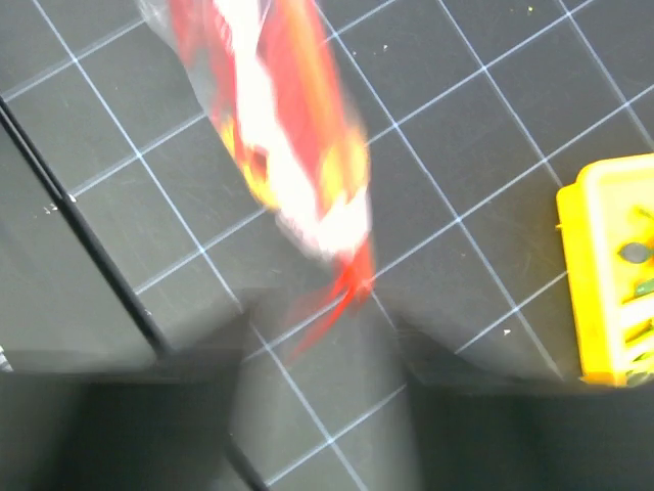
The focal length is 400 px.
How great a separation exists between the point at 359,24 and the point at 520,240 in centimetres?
26.2

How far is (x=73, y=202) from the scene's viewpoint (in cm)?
35.7

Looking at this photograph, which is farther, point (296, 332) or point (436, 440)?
point (296, 332)

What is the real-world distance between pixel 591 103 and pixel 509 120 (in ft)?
0.29

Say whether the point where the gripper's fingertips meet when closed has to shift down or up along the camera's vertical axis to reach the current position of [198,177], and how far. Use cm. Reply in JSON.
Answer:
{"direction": "up", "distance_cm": 8.0}

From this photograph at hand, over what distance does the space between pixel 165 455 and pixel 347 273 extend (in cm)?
31.3

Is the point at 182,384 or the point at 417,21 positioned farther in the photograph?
the point at 417,21

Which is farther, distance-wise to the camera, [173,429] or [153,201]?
[153,201]

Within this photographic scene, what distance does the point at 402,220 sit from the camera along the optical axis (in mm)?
381

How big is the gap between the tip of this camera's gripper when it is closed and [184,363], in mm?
79

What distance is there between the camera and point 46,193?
354 millimetres

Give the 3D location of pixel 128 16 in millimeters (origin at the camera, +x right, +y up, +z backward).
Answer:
(-184, 210, -364)

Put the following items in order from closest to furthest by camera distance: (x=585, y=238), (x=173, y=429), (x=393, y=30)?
(x=173, y=429) < (x=585, y=238) < (x=393, y=30)

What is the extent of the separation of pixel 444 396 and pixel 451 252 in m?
0.34

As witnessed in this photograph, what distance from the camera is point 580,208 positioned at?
347 mm

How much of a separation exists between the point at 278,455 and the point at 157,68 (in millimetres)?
374

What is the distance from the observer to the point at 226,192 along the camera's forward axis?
0.37 m

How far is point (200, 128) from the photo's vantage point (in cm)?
36.8

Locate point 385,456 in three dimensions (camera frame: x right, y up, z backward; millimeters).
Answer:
(54, -199, -374)

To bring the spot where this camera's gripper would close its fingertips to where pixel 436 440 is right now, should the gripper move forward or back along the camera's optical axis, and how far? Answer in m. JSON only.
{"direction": "back", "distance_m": 0.082}

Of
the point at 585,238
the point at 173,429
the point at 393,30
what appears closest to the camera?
the point at 173,429

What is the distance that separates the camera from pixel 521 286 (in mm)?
389

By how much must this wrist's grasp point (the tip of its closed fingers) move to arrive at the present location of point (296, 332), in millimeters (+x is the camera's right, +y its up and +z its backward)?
(-27, -63, -221)

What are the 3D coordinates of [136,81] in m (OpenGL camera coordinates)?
(-0.176, 0.150, -0.364)

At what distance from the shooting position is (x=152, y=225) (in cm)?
36.2

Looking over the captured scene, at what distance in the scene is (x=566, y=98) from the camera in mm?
397

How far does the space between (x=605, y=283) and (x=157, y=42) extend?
1.474 feet
